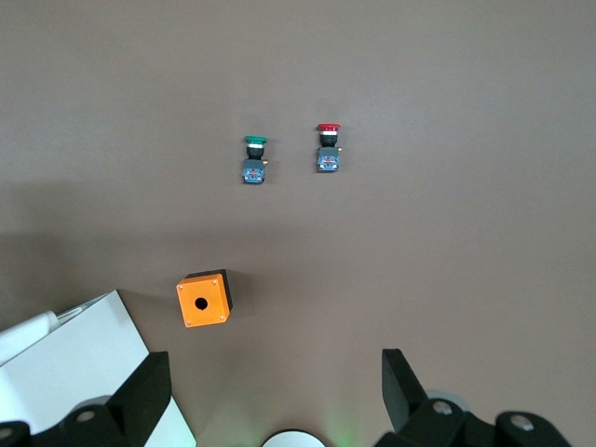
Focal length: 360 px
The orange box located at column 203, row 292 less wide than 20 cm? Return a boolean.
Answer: true
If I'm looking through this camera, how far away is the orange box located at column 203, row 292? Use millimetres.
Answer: The camera is 607 mm from the orange box located at column 203, row 292.
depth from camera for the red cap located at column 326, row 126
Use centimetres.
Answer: 60 cm or so.
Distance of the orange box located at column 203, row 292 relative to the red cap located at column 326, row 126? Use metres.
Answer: Approximately 0.35 m.
